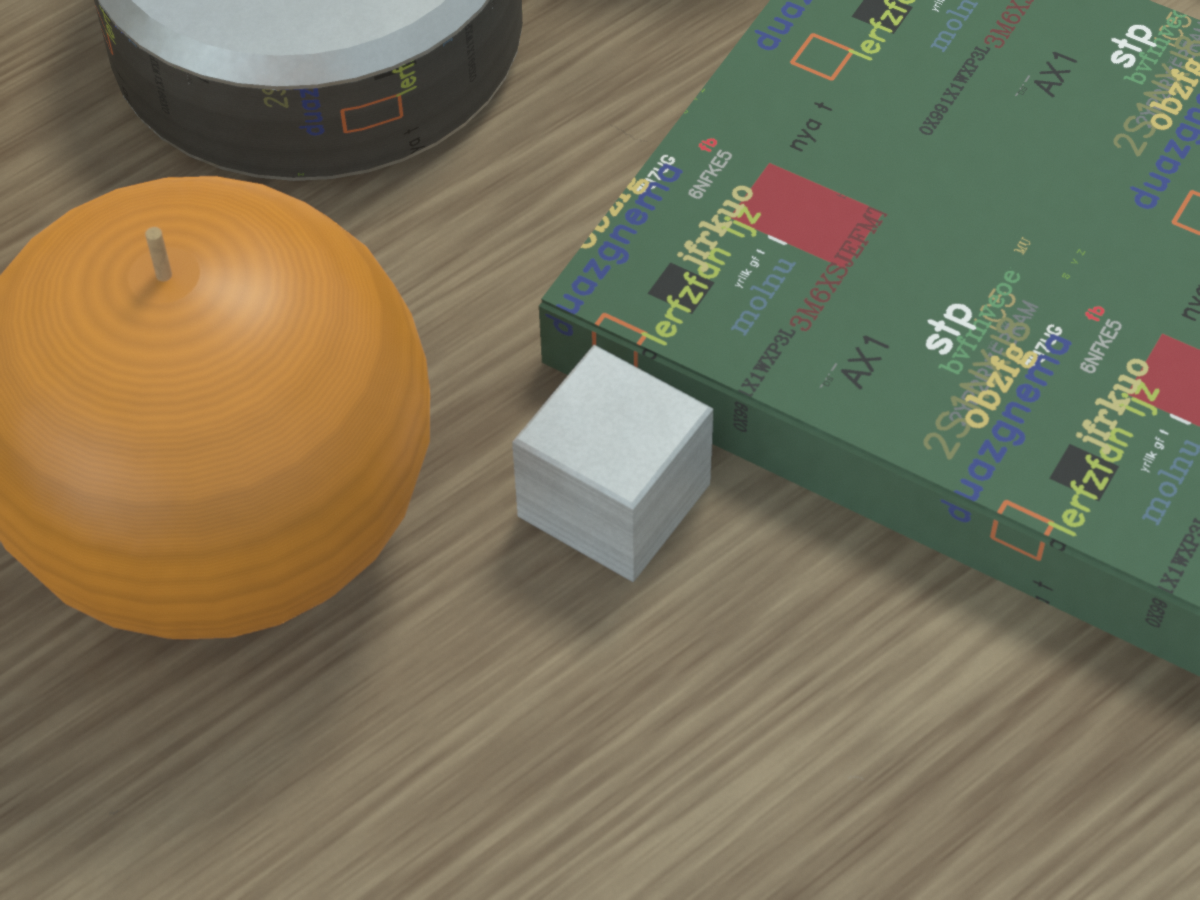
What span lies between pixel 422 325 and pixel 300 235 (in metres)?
0.074

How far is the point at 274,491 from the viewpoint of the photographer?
0.382 meters

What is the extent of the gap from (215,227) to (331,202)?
0.095m

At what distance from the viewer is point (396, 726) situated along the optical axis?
1.377ft

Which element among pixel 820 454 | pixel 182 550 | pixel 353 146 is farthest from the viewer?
pixel 353 146

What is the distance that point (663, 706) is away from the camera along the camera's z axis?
1.381ft

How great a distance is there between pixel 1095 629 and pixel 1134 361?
1.91 inches

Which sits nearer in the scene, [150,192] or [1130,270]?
[150,192]

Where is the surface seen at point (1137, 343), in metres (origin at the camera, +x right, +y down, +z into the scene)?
(0.096, -0.019, 0.440)

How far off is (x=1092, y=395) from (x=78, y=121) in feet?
0.689

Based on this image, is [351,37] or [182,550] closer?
[182,550]

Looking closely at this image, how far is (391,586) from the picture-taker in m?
0.435

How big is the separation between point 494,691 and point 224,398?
3.07 inches

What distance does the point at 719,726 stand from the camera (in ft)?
1.374

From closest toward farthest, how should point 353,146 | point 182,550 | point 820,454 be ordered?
point 182,550 < point 820,454 < point 353,146

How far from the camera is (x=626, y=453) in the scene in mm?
420

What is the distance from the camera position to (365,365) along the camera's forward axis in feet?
1.281

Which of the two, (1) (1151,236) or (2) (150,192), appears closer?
(2) (150,192)

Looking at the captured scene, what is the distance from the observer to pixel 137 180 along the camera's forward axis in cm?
48.9

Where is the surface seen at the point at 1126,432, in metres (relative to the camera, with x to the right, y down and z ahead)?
(0.092, -0.003, 0.429)

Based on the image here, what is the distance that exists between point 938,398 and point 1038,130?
67 millimetres

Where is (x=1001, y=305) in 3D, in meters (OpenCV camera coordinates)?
(0.072, -0.026, 0.445)

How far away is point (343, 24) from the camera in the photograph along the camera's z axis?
0.464 meters
